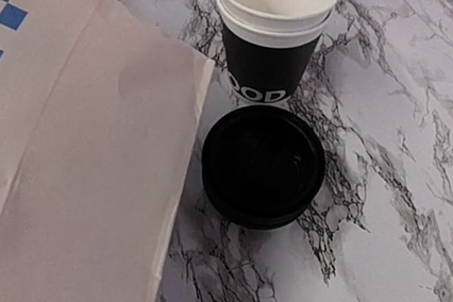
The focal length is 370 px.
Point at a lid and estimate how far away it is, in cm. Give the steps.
Pixel: (262, 154)
Edges: (202, 167), (324, 167)
Size in the image = 324 − 202 = 122 px
Physical size ≈ 8.8 cm
Depth = focal length × physical size ÷ size in the image = 370 × 8.8 ÷ 122 = 26.7 cm
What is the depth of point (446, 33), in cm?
39.0
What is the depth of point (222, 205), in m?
0.258
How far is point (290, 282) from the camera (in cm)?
27.8
